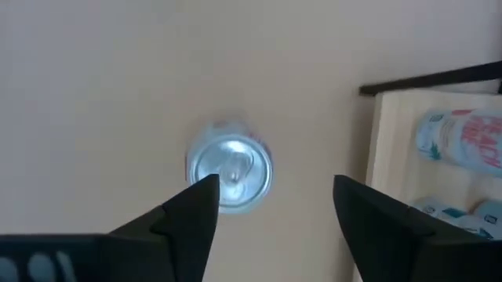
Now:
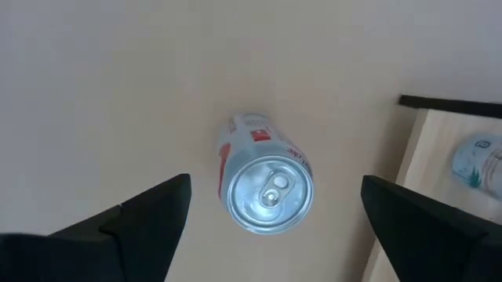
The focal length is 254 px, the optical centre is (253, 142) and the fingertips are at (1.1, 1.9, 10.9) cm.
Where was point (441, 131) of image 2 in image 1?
[399, 113]
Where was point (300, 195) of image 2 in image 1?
[260, 174]
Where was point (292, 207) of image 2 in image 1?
[254, 187]
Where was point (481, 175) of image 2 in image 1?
[439, 145]
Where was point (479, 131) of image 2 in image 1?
[432, 107]
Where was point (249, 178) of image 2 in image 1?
[210, 159]
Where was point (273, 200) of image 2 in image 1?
[235, 179]
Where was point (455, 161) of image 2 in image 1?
[417, 139]
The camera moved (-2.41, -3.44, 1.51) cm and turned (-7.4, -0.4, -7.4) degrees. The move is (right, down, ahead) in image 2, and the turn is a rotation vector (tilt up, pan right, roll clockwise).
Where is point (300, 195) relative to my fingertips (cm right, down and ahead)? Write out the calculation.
In image 1: (260, 174)
Lens distortion: small
With the camera's turn undone = (260, 174) rotated by (7.4, 0.4, 7.4) degrees = (260, 142)
Parallax in y = 142 - 195 = -53 px
Pixels from centre = 142 - 142 = 0 px
Depth = (focal length * move down - pixels from centre * move ahead) / parallax = (254 * (-3.44) - 0 * 1.51) / (-53) = (-873.76 - 0) / (-53) = -873.76 / (-53) = 16.5 cm
Right of the camera = (x - centre x) * depth / focal length = (300 - 253) * 16.5 / 254 = 3.1 cm
Down from the camera = (y - centre y) * depth / focal length = (195 - 142) * 16.5 / 254 = 3.4 cm
Offset = (right, down, depth) - fingertips = (3.1, 3.4, 16.5) - (1.1, 1.9, 10.9) = (2.0, 1.5, 5.6) cm
Is that point where the fingertips would close? no
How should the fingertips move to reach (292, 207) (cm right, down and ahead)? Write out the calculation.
In image 1: (254, 187)
Lens distortion: small
With the camera's turn undone = (254, 187) rotated by (7.4, 0.4, 7.4) degrees = (252, 154)
Parallax in y = 154 - 207 = -53 px
Pixels from centre = 154 - 142 = 12 px
Depth = (focal length * move down - pixels from centre * move ahead) / parallax = (254 * (-3.44) - 12 * 1.51) / (-53) = (-873.76 - 18.12) / (-53) = -891.88 / (-53) = 16.8 cm
Right of the camera = (x - centre x) * depth / focal length = (292 - 253) * 16.8 / 254 = 2.6 cm
Down from the camera = (y - centre y) * depth / focal length = (207 - 142) * 16.8 / 254 = 4.3 cm
Offset = (right, down, depth) - fingertips = (2.6, 4.3, 16.8) - (1.1, 1.9, 10.9) = (1.5, 2.4, 5.9) cm
Is that point where the fingertips would close? no
